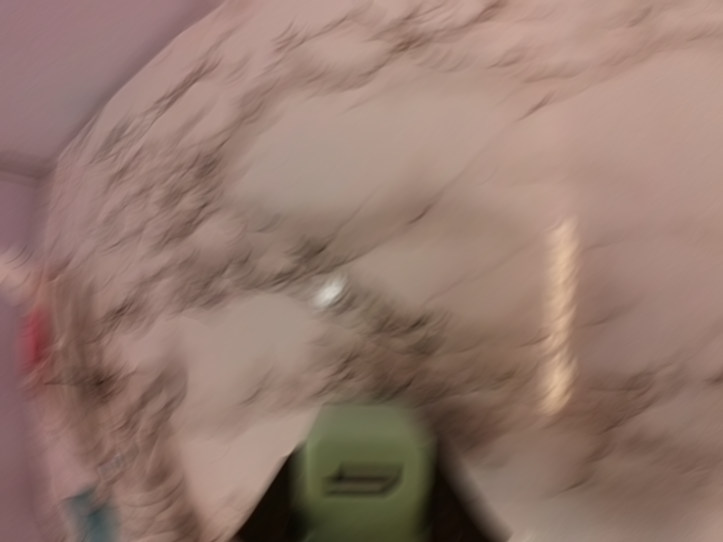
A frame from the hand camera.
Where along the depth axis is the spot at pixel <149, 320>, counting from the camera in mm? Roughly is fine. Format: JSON {"value_mm": 226}
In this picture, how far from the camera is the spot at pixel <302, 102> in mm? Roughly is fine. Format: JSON {"value_mm": 165}
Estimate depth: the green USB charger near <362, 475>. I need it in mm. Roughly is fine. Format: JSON {"value_mm": 72}
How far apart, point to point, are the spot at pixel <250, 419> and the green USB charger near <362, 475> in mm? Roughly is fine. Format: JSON {"value_mm": 105}
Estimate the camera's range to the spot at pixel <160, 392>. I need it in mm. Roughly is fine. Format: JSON {"value_mm": 190}
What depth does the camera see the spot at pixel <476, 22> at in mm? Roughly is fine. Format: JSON {"value_mm": 119}
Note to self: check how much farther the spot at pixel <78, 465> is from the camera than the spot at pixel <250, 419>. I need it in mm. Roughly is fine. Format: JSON {"value_mm": 166}
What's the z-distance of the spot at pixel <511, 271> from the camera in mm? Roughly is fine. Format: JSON {"value_mm": 106}
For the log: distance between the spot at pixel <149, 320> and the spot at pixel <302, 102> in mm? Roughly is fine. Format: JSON {"value_mm": 164}
